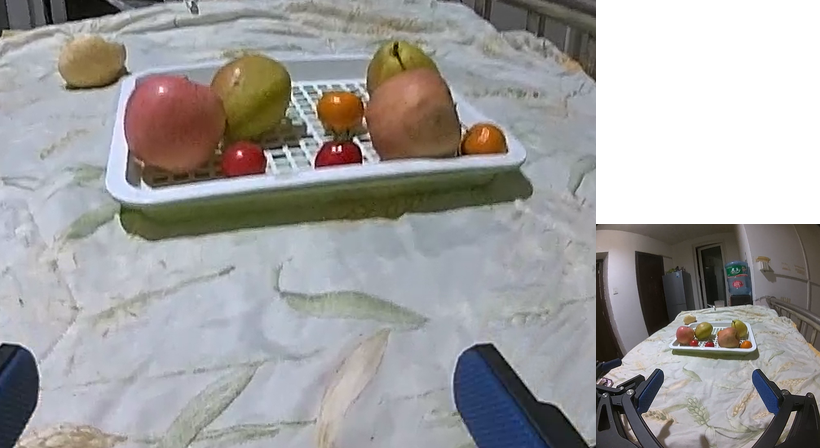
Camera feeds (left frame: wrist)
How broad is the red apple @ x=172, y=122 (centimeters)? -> 7.0 cm
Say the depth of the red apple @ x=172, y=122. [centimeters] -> 33.4 cm
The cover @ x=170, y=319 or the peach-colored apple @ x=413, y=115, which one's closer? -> the cover
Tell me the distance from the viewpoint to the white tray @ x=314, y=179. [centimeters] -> 31.5 cm
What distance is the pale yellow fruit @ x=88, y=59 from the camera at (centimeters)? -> 55.8 cm
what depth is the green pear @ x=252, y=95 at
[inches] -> 15.2 in
